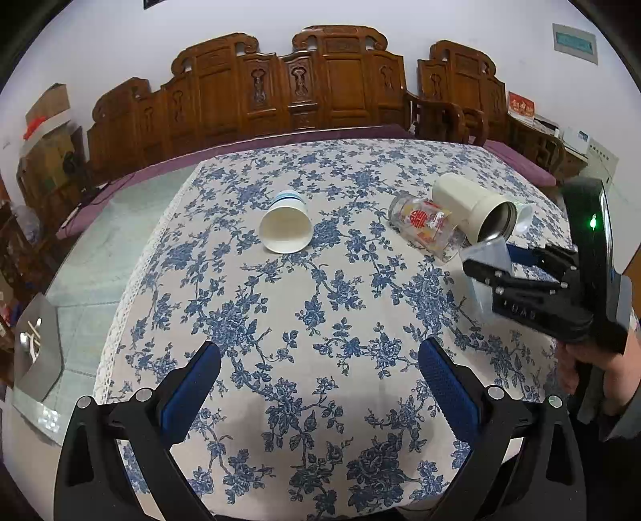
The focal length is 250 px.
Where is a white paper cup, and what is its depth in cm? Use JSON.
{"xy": [285, 230], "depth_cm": 31.3}
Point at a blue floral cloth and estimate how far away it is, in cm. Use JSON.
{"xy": [321, 418], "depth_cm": 18.7}
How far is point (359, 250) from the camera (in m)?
0.328
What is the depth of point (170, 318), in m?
0.264
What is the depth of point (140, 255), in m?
0.355
